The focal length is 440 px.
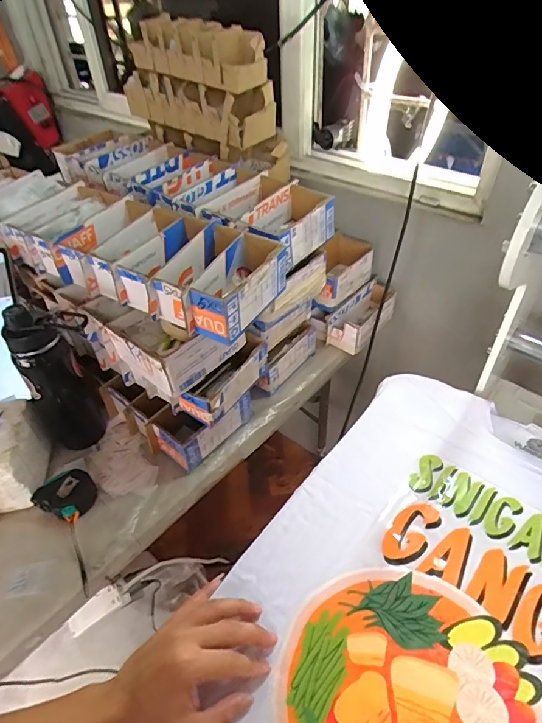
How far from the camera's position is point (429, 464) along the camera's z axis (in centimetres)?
56.8

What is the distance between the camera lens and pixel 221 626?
40.6 centimetres

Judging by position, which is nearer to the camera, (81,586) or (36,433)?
(81,586)

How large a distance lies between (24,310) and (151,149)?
54.1cm

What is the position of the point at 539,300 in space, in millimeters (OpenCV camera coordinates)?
(470, -106, 769)

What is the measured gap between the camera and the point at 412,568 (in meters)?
0.475

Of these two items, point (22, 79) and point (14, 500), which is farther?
point (22, 79)

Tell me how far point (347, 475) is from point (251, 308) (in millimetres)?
249

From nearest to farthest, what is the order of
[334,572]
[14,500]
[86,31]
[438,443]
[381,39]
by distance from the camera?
[334,572]
[438,443]
[14,500]
[381,39]
[86,31]

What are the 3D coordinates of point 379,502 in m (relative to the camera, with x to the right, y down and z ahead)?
(0.131, 0.171, 0.531)

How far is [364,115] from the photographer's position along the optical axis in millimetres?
950

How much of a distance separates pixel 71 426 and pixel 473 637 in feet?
2.159

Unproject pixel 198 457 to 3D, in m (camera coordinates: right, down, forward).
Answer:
(-0.117, 0.155, 0.713)

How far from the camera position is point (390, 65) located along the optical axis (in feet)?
3.002

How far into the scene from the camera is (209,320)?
0.571 meters

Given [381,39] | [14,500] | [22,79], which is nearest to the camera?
[14,500]

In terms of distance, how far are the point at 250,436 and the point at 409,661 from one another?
0.436m

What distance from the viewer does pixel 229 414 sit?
72.9 cm

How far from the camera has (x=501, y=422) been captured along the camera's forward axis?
0.623 meters

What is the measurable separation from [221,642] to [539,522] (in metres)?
0.376

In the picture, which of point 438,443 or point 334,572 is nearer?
point 334,572

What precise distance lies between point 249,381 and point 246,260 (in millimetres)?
196

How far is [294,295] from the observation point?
744mm
